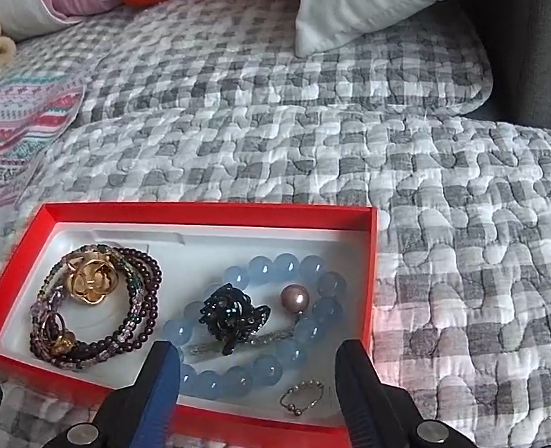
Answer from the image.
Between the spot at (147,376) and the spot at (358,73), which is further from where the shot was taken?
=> spot at (358,73)
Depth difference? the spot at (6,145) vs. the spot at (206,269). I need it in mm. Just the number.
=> 285
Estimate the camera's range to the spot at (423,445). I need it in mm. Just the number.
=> 71
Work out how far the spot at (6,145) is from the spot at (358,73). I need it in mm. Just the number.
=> 446
